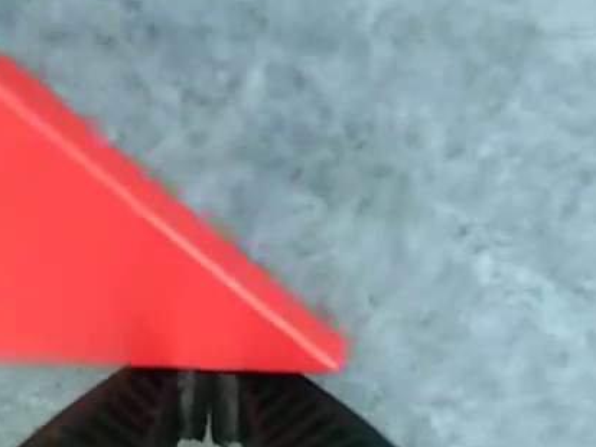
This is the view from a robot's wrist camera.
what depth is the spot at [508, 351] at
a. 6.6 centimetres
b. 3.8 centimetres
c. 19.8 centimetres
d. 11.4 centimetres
d

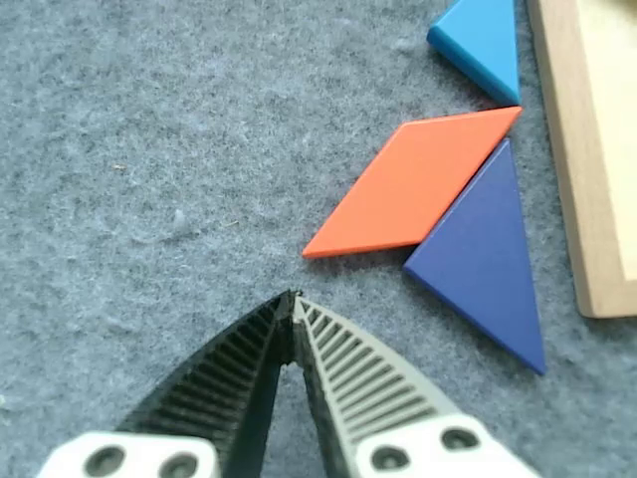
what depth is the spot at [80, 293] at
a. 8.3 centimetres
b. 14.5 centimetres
b

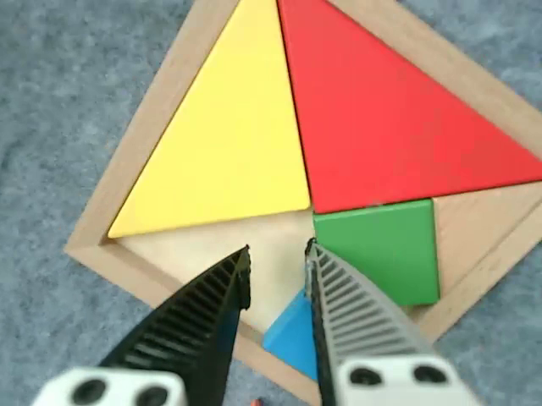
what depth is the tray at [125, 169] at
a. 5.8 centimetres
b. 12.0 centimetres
b

